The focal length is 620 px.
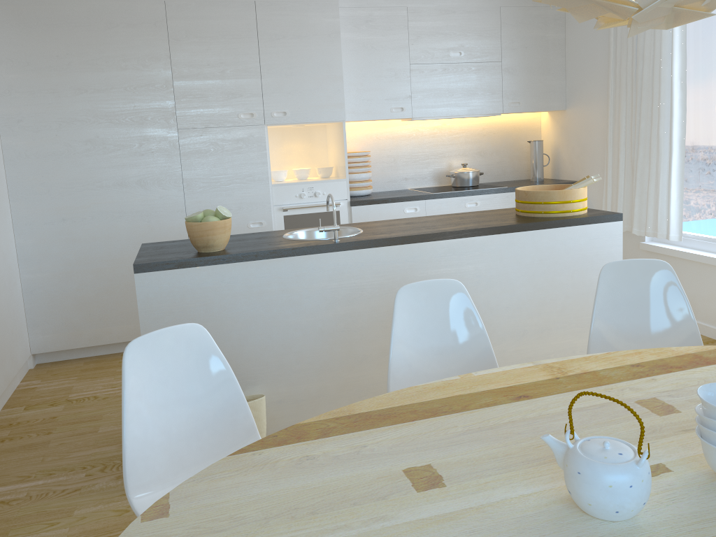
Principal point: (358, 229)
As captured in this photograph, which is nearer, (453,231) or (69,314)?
(453,231)

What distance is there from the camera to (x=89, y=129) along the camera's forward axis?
13.5ft

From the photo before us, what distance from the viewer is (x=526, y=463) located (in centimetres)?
128

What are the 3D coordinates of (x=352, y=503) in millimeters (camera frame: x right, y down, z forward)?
(-11, 521, 1176)

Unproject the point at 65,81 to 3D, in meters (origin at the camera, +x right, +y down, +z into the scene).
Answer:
(-1.91, -0.97, 4.04)

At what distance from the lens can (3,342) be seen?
11.9 ft

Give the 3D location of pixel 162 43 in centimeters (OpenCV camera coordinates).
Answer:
(-132, -126, 417)

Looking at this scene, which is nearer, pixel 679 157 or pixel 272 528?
pixel 272 528

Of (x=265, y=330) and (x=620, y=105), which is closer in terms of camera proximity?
(x=265, y=330)

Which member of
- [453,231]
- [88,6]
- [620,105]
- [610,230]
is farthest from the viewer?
[620,105]

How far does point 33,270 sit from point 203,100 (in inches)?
63.4

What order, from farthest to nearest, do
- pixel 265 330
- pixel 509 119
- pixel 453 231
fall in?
pixel 509 119, pixel 453 231, pixel 265 330

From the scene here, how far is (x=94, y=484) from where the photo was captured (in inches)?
105

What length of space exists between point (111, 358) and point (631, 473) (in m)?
3.96

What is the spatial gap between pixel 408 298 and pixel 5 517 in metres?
1.85

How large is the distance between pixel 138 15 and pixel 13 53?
2.67 feet

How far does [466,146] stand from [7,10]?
3617mm

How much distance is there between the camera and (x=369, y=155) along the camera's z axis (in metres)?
5.03

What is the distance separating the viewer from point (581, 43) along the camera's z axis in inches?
197

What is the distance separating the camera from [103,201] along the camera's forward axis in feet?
13.8

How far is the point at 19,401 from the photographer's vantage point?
3656mm

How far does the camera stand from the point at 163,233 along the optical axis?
4.33m

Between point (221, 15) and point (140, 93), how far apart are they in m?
0.77
